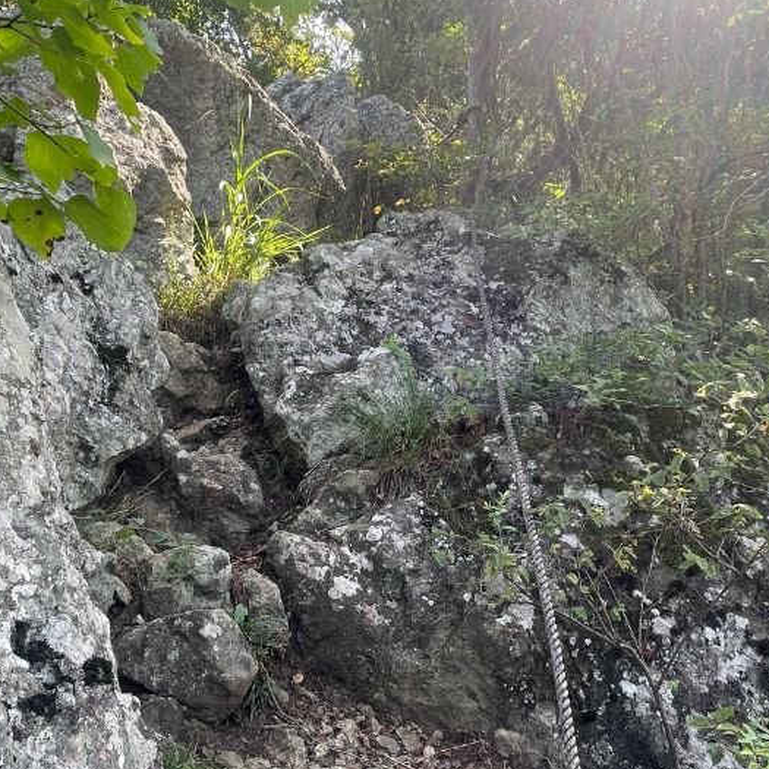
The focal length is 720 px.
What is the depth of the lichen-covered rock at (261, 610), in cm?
272.1
